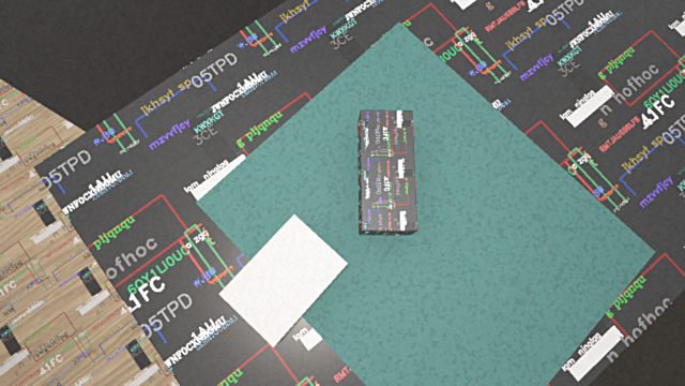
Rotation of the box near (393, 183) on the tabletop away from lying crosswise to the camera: 90°
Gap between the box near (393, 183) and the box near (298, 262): 0.037 m
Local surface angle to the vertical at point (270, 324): 90°
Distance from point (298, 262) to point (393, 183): 0.140 m
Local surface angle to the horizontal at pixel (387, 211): 0°
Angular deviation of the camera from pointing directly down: 13°
